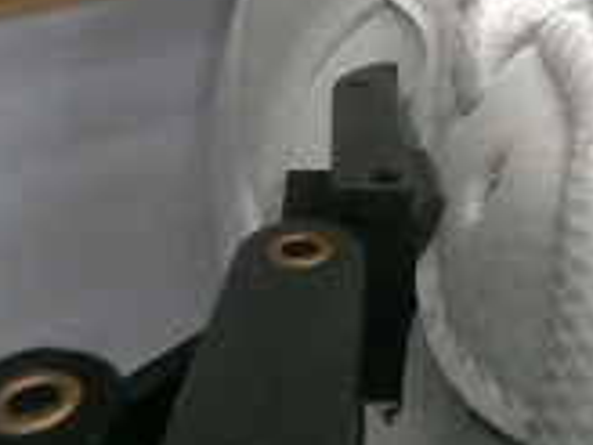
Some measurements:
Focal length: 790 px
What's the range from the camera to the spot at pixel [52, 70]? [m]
Its depth is about 0.201 metres.

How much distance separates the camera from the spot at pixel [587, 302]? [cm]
Somewhere near 6.8 centimetres.

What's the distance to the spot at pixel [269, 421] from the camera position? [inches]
It's 2.3 inches away.

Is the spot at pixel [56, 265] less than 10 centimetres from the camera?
No.

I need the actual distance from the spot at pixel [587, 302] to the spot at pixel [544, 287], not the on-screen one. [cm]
Just about 0.6 centimetres.

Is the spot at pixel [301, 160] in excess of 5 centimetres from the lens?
Yes.

